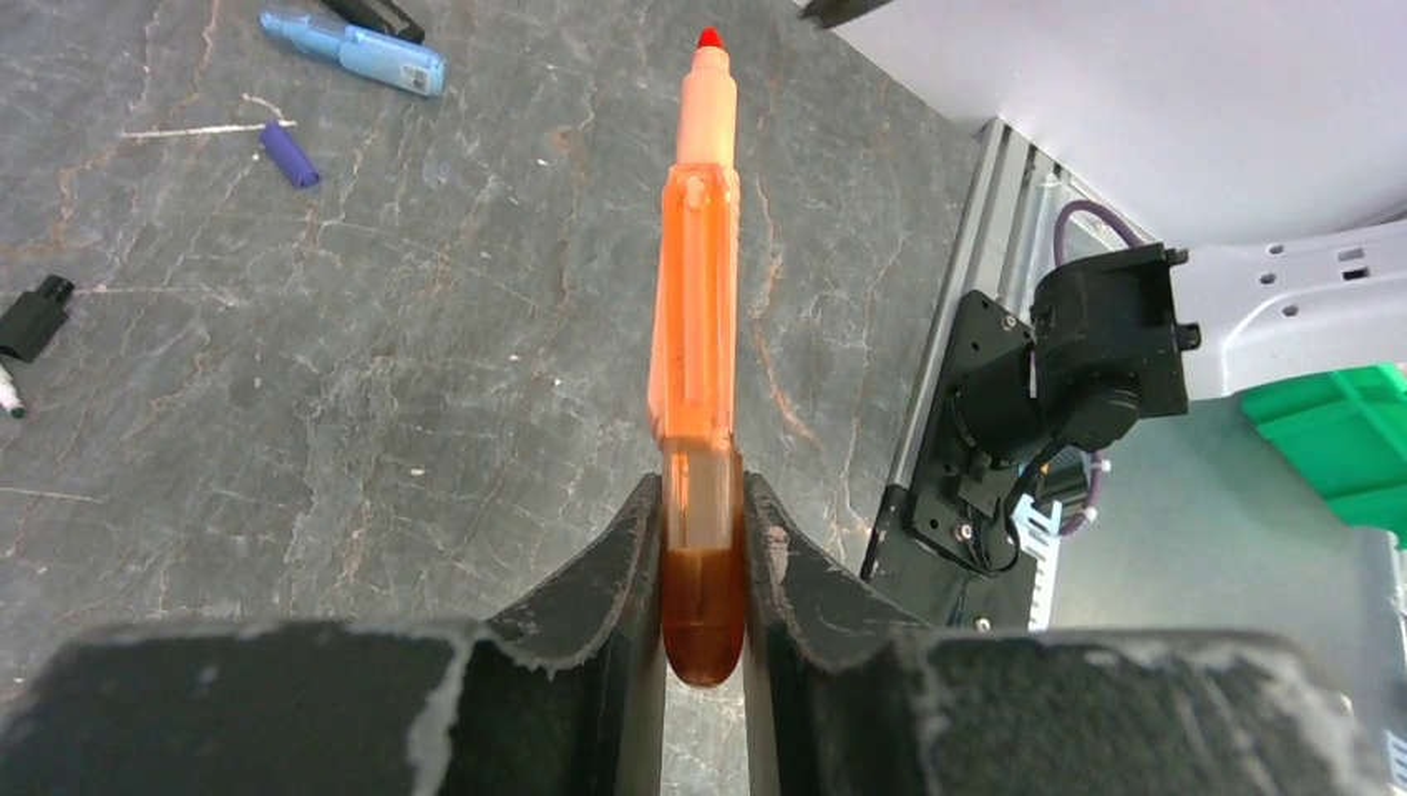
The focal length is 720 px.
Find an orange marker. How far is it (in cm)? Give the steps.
Location: (696, 299)
Edges: (652, 358), (733, 357)
Span in pixels = √((733 − 652)² + (358 − 357)²) = 81 px
Physical span ≈ 1.3 cm
Depth = focal length × physical span ÷ span in pixels = 720 × 1.3 ÷ 81 = 11.6 cm
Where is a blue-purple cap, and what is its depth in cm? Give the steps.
Location: (281, 148)
Edges: (266, 127), (311, 186)
Span in pixels = √((311 − 266)² + (186 − 127)²) = 74 px
Physical span ≈ 3.4 cm
Depth = focal length × physical span ÷ span in pixels = 720 × 3.4 ÷ 74 = 33.1 cm
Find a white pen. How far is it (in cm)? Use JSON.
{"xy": [12, 405], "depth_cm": 25.9}
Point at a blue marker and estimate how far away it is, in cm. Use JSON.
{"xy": [369, 53], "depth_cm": 36.0}
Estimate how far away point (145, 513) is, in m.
0.268
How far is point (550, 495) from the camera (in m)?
0.337
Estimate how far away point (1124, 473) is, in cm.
52.2
